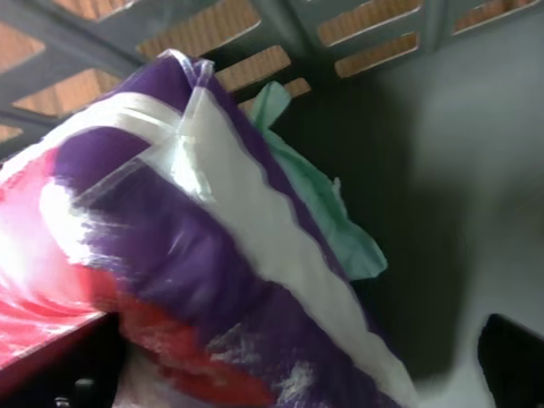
Looking at this photo, what's the depth of the spot at <389, 167>, in inches? Round it. Just the number. Answer: 5
Depth-wise, the spot at <498, 117> or the spot at <159, 321>: which comes first? Answer: spot at <159, 321>
What's the distance to the spot at <499, 79> from the camera position, in inches? Round it. Just the number. Answer: 5
For this image, determine the depth of the spot at <402, 94>. (Unit: inches) Round it. Just the number. Answer: 5
Quick one: depth of the spot at <529, 320>, in inches? Round it. Just the number. Answer: 5
What depth does the camera see the spot at <438, 326> at, in inches? Round it. Just the number. Answer: 5
How much is the distance from the spot at <389, 167> to the spot at <402, 94>, in inches? Round it. Just the number. Answer: 1
